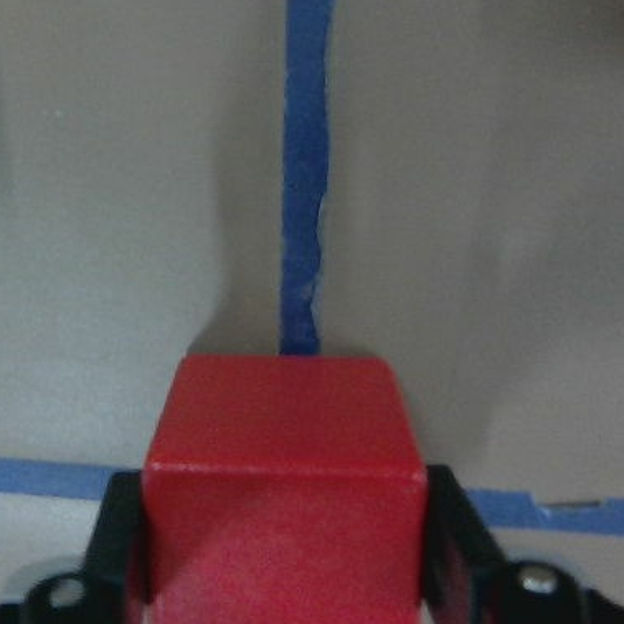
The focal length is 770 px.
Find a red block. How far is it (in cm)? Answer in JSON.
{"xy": [286, 476], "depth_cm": 13.0}
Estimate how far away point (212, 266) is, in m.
0.175
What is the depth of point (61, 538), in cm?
19.8
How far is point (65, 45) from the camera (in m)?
0.167
